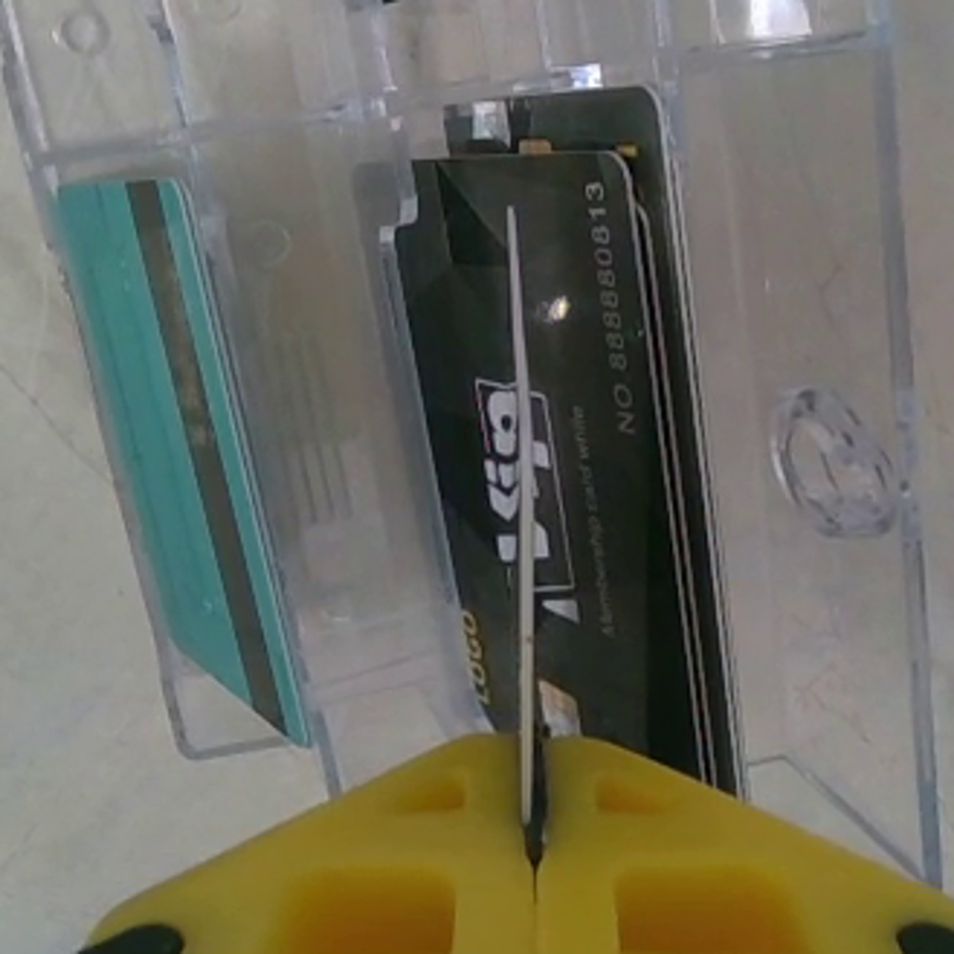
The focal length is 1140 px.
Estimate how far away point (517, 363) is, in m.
0.13
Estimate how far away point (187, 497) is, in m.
0.18
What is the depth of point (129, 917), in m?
0.07
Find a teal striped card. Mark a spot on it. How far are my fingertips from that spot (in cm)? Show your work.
Where the fingertips would meet: pixel (535, 804), depth ≈ 9.3 cm
Teal striped card: pixel (201, 459), depth ≈ 16.7 cm
Ahead = object depth - fingertip depth = 16.7 - 9.3 = 7.4 cm
Right of the fingertips ≈ -4.8 cm
Down from the fingertips ≈ -2.3 cm
Total distance = √(ahead² + right² + down²) = √(7.4² + (-4.8)² + (-2.3)²) = 9.1 cm
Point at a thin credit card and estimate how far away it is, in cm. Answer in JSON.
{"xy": [520, 517], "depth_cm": 13.3}
